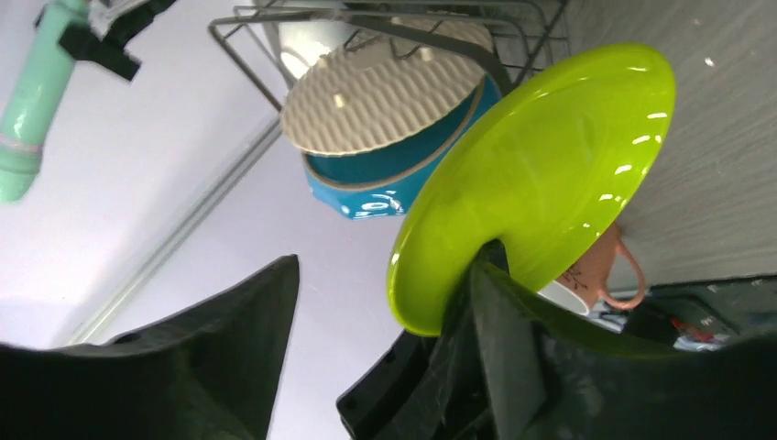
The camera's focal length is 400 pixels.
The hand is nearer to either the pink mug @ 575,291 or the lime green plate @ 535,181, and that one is the lime green plate.
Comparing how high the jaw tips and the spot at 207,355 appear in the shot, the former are higher.
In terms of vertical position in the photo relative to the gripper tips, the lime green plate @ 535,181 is further up.
